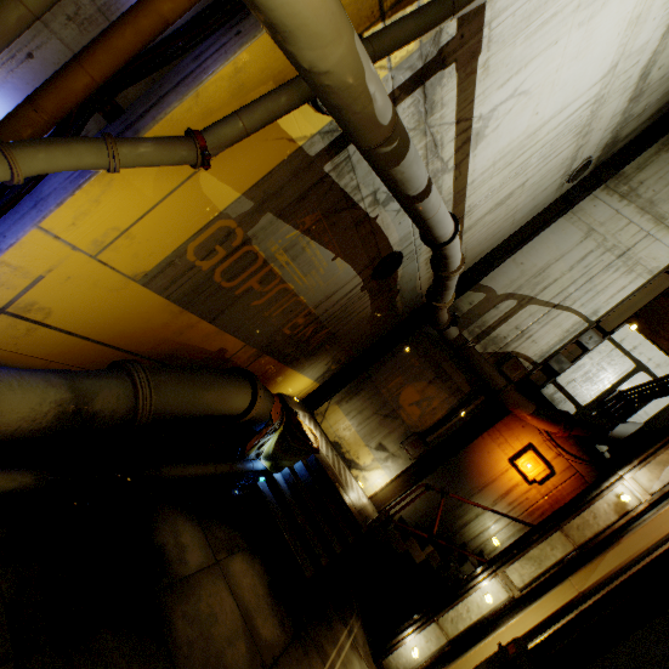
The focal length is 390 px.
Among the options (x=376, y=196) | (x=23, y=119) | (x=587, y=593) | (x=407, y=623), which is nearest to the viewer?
(x=23, y=119)

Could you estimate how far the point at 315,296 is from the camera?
776cm

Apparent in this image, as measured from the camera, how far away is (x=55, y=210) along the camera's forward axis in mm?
3540

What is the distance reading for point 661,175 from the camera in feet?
38.1

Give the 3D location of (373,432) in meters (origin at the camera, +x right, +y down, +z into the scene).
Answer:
(1.12, 2.89, 11.63)

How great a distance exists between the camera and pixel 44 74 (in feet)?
10.2

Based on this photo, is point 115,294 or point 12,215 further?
point 115,294

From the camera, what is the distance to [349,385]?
1221 centimetres

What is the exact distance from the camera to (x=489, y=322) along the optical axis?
38.3ft

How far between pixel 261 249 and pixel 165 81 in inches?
96.6

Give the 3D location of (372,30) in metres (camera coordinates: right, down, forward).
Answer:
(0.39, -3.25, 4.10)

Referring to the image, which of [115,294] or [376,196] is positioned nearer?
[115,294]

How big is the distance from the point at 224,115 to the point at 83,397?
333cm

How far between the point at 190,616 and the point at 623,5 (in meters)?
11.1

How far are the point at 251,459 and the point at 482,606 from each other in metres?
5.37

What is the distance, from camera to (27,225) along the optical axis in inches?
140

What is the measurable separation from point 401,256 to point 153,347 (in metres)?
5.37

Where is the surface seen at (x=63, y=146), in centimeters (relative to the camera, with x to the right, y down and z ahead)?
(-210, -146, 289)

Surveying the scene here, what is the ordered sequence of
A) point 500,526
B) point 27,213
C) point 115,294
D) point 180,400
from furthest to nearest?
point 500,526 > point 180,400 > point 115,294 > point 27,213

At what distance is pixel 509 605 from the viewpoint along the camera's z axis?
24.8ft

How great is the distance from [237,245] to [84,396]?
2644 mm

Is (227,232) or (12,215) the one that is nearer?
(12,215)

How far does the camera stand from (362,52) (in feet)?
9.57
